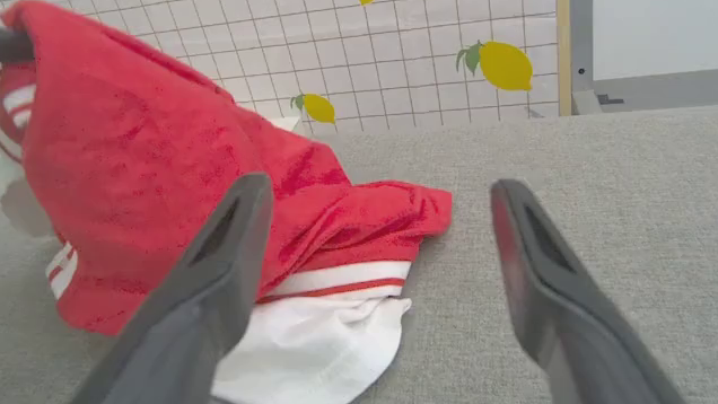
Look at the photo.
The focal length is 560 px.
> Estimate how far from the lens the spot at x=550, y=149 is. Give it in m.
0.373 m
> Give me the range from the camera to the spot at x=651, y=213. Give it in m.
0.296 m
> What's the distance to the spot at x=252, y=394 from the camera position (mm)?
244 mm
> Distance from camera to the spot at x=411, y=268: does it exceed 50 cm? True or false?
false
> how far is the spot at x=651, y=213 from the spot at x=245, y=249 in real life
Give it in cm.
26.8 cm
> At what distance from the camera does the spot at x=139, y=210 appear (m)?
0.242 m
